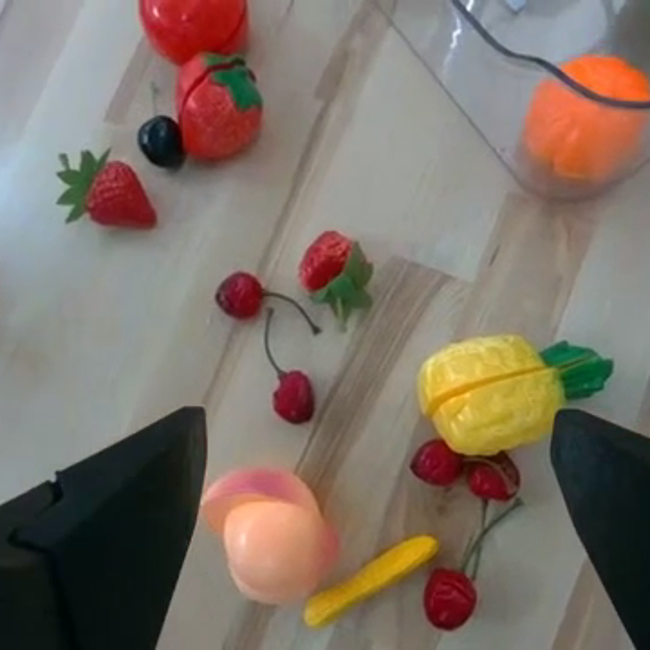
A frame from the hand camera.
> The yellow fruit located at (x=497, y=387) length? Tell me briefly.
7.3 cm end to end.
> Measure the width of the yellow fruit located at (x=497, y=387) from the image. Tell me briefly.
Approximately 4.3 cm.
